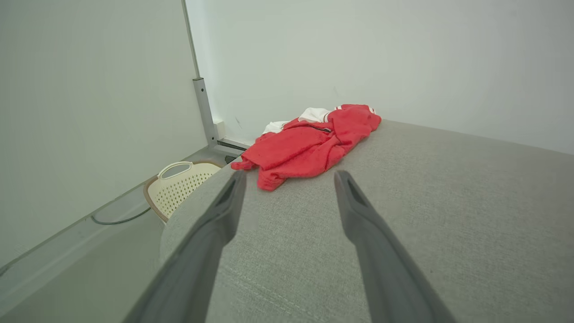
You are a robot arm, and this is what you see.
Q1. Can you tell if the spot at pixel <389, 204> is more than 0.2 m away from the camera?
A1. yep

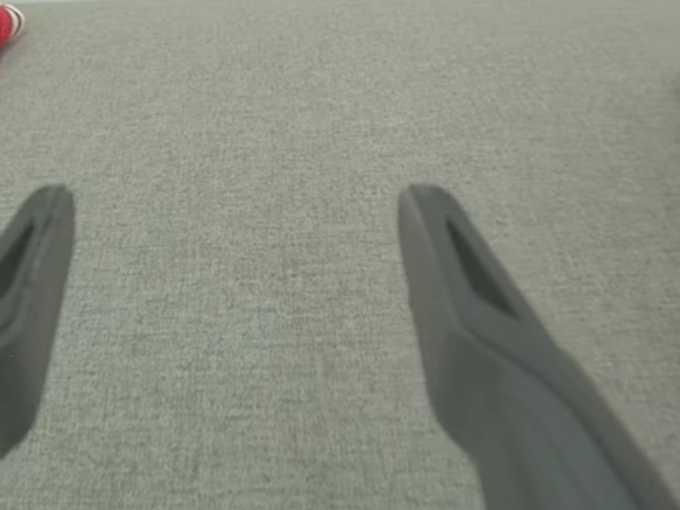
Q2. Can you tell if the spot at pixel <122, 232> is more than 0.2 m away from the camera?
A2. yep

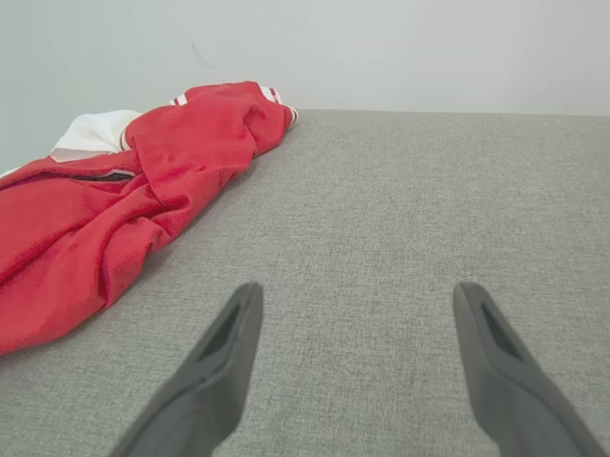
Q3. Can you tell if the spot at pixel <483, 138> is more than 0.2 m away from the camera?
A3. yep

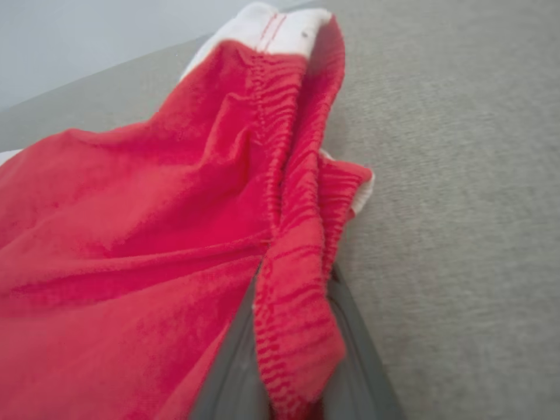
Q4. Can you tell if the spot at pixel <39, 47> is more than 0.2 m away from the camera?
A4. yep

